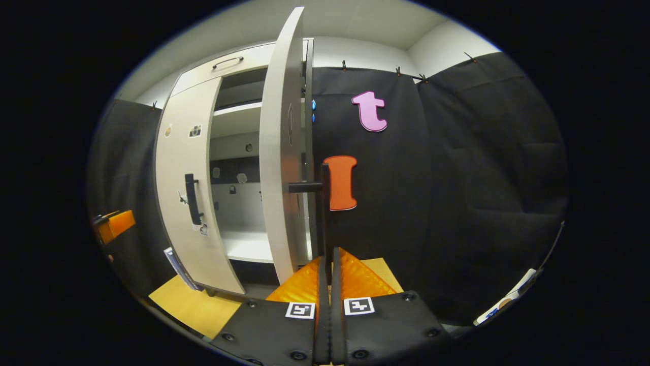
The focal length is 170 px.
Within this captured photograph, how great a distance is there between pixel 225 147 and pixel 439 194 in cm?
116.8

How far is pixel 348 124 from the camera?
2.549 ft

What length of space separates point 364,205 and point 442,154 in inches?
22.99

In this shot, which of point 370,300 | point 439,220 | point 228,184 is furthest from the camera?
point 439,220

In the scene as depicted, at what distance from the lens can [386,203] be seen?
0.84 metres

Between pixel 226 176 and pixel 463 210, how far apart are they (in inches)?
47.80

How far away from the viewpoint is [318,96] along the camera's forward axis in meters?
0.74

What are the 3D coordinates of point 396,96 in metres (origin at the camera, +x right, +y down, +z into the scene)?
(0.426, -0.623, 0.774)

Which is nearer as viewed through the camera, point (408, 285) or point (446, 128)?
point (446, 128)

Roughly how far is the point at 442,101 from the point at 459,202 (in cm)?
68.7

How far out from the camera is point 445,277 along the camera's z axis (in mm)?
672

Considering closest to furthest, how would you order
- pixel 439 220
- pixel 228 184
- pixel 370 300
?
1. pixel 370 300
2. pixel 228 184
3. pixel 439 220

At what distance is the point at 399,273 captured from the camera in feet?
2.99

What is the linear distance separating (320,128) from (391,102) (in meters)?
0.47

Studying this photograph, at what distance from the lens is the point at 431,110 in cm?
75.9

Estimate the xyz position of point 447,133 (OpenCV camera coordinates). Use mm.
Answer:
(705, -349, 699)

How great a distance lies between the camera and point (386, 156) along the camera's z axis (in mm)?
811

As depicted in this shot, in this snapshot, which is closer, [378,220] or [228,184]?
[228,184]

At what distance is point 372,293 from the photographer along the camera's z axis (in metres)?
0.06

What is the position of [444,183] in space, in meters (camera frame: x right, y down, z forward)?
(0.690, -0.021, 0.764)

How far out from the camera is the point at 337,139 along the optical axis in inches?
30.85

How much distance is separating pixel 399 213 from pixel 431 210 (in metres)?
0.24

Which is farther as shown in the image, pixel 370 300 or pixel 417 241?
pixel 417 241
